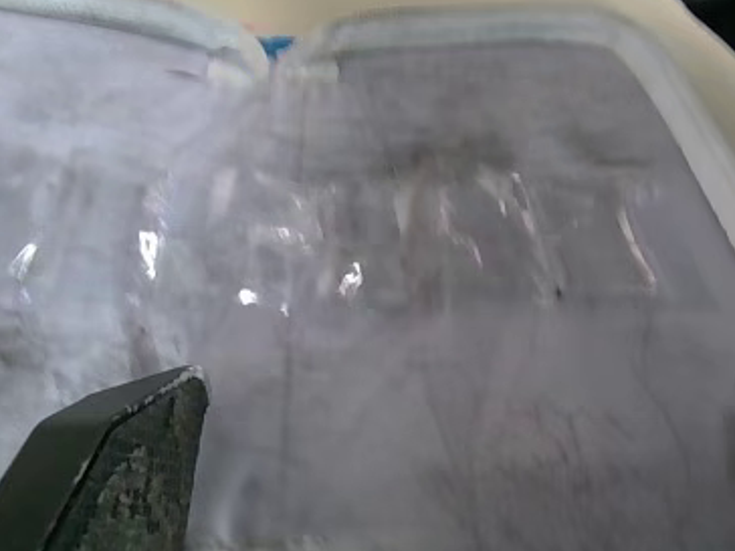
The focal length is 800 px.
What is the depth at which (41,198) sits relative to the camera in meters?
0.129

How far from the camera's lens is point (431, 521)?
9.1 centimetres

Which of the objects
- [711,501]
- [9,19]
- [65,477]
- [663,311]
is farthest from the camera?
[9,19]

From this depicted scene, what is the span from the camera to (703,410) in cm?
10.0

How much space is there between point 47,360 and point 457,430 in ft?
0.180

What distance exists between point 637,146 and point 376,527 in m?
0.092

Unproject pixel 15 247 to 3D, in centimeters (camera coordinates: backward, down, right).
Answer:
(-12.0, -0.4, -5.2)

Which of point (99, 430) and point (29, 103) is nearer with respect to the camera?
point (99, 430)

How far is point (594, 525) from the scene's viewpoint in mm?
90

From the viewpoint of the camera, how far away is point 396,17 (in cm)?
18.4

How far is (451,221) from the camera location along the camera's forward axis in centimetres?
12.9

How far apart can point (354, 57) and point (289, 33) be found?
1.33 inches

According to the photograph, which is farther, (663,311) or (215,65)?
(215,65)

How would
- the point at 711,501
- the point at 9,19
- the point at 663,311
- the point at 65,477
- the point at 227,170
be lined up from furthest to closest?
the point at 9,19, the point at 227,170, the point at 663,311, the point at 711,501, the point at 65,477

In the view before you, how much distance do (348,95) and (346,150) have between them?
0.069 ft

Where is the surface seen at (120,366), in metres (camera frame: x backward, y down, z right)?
(-0.108, 0.012, -0.033)

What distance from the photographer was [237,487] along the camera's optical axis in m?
0.095

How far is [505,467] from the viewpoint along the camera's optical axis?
3.77 inches

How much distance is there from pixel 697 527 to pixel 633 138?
0.271 feet

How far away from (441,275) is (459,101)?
54mm

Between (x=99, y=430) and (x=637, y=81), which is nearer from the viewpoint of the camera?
(x=99, y=430)

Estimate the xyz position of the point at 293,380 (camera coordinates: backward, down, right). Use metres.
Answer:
(-0.106, 0.014, -0.009)

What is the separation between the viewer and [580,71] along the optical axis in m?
0.171
